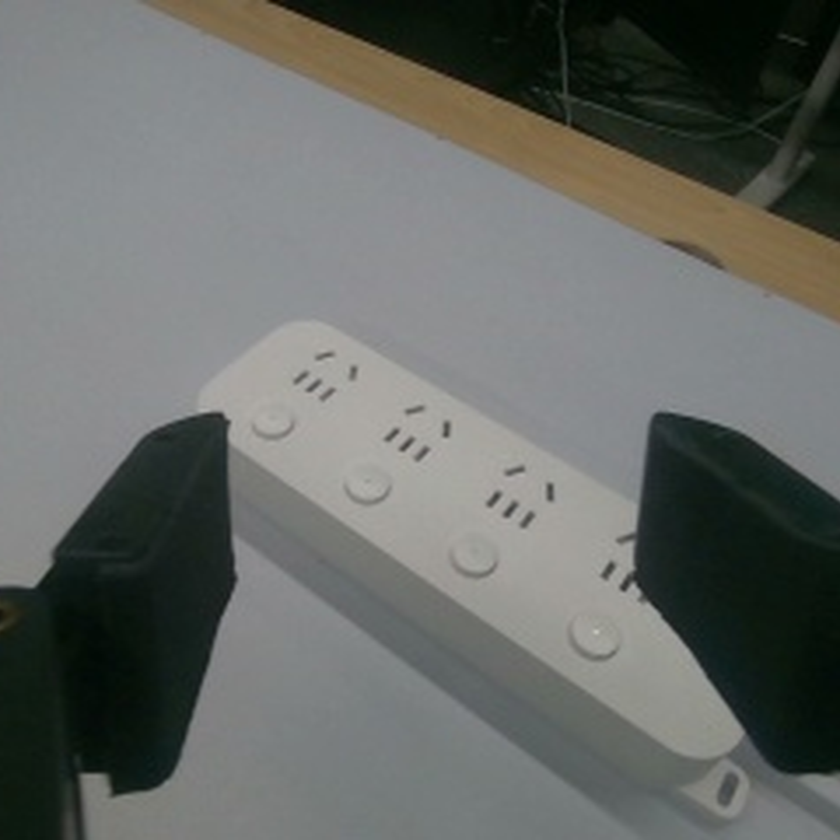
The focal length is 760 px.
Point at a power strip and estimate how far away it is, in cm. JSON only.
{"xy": [442, 512], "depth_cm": 24.3}
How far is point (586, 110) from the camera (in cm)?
169.0
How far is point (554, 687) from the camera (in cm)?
21.8
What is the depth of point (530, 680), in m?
0.224
